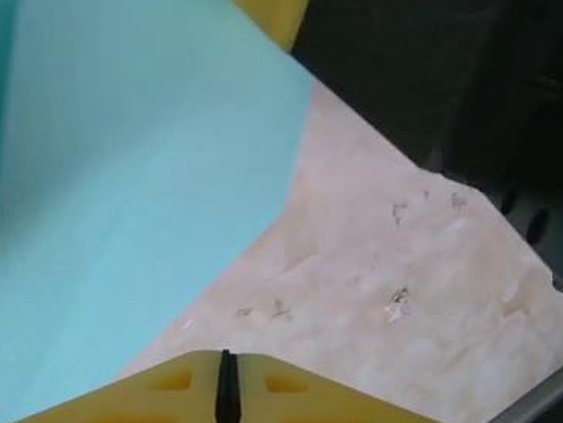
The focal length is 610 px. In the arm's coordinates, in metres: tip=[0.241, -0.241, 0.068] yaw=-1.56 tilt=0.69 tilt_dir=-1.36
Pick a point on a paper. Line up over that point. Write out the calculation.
Paper: pixel (128, 140)
Where the gripper would land: (71, 250)
Gap right in the image ≈ 0.015 m
Gap up in the image ≈ 0.023 m
Image right, in the arm's axes = (cos(yaw), sin(yaw)) = (cos(-1.56), sin(-1.56)) = (0.011, -1.000)
Image up, in the arm's axes = (-sin(yaw), cos(yaw)) = (1.000, 0.011)
Move = gap right · image right + gap up · image up = 0.015 · (0.011, -1.000) + 0.023 · (1.000, 0.011) = (0.023, -0.015) m
Target = tip + move = (0.241, -0.241) + (0.023, -0.015) = (0.264, -0.256) m
Distance to move = √(0.023² + (-0.015)²) = 0.027 m
Lined up before the move (within 0.02 m)? 0.027 ≥ 0.02, so no
